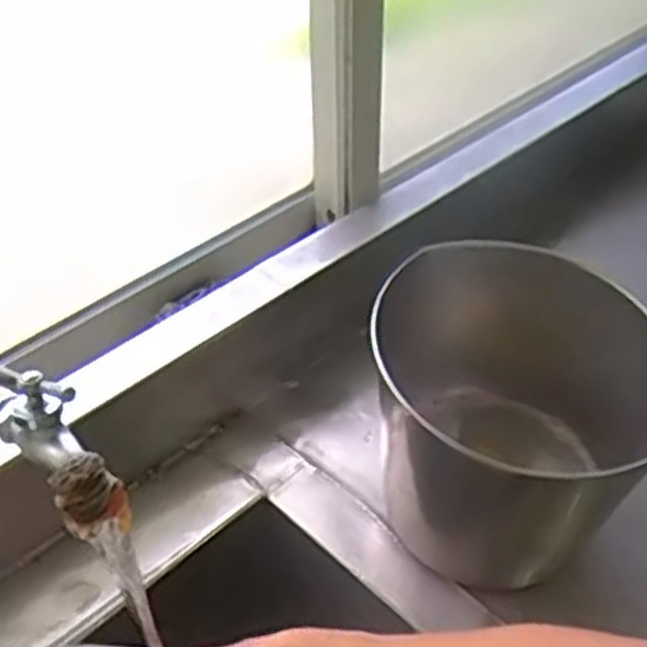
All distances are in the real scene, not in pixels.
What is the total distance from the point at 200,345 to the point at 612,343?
0.363 m

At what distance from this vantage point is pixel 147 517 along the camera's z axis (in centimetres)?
72.3

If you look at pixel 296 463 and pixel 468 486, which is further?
pixel 296 463

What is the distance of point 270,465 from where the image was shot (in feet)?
2.482

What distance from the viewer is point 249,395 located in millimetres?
809

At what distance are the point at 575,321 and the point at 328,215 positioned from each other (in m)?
0.328

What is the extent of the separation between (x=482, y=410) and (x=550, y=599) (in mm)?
166

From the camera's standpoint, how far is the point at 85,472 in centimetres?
48.5

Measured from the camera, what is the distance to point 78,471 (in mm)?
483

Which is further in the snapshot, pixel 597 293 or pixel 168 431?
pixel 168 431

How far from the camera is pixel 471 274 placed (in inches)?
28.85

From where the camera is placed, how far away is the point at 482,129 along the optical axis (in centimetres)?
104.6

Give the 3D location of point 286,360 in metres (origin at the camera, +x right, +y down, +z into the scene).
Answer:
(-0.035, 0.035, 0.813)

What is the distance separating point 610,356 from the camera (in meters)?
0.707

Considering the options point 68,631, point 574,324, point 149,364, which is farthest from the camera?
point 149,364

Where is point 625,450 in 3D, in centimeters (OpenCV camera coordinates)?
(26.2, 11.0, 74.1)

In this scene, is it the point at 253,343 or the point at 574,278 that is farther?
the point at 253,343

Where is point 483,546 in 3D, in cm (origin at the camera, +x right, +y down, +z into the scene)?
(12.7, 17.6, 67.6)

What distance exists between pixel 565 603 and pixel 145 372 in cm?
41.2

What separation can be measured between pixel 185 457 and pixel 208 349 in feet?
0.345

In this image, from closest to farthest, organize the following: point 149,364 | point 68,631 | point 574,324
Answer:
point 68,631 → point 574,324 → point 149,364

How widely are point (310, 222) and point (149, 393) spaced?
10.86 inches

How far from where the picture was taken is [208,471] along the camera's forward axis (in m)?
0.746
